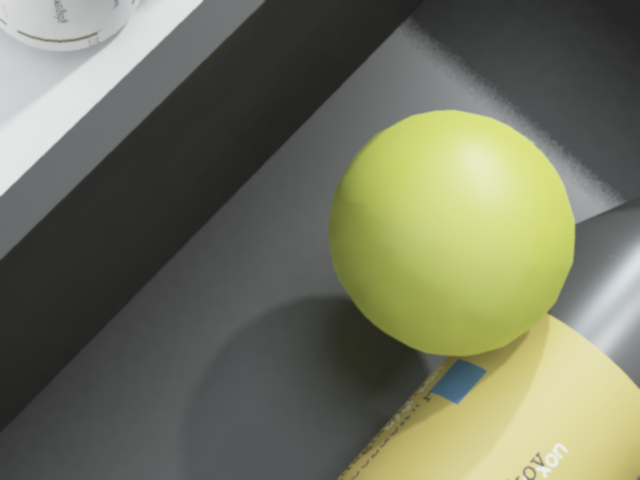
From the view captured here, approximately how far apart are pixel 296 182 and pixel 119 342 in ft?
0.30

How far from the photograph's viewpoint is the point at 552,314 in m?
0.52

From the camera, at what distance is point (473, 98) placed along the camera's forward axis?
2.010 ft

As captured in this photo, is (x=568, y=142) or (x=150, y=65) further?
(x=568, y=142)

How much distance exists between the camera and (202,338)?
57.7cm

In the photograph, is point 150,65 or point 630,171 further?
point 630,171

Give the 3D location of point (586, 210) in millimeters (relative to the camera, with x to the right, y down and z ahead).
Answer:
(103, -11, 604)

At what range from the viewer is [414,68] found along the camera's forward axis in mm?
614

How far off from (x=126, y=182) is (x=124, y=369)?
0.441 ft

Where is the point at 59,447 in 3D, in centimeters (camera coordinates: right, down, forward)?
(-9.4, 7.5, 56.2)

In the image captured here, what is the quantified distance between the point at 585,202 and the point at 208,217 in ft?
0.48

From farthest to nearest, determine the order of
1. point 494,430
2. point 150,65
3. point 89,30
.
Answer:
point 89,30
point 494,430
point 150,65

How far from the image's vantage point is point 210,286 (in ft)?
1.91

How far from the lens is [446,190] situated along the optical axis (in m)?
0.47

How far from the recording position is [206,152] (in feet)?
1.67

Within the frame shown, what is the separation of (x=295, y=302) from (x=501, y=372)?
0.334ft

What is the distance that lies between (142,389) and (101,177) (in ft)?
0.52

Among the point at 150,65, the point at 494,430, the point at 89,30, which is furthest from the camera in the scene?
the point at 89,30

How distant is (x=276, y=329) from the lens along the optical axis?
580mm

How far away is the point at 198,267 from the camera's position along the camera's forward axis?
58.4 cm

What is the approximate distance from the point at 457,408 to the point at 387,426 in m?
0.03

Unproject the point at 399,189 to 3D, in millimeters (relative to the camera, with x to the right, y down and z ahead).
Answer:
(24, -15, 476)
